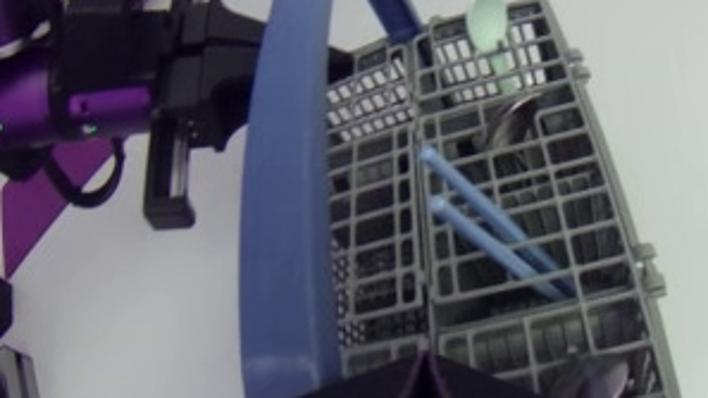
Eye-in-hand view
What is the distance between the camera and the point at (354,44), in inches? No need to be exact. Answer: 20 inches.
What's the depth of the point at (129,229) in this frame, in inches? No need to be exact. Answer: Estimated at 20 inches.
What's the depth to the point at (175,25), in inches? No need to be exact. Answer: 10 inches.
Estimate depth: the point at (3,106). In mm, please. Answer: Looks like 242 millimetres.
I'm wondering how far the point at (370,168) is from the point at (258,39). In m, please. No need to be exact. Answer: The distance is about 0.09 metres.
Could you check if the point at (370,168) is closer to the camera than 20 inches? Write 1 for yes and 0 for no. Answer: 1
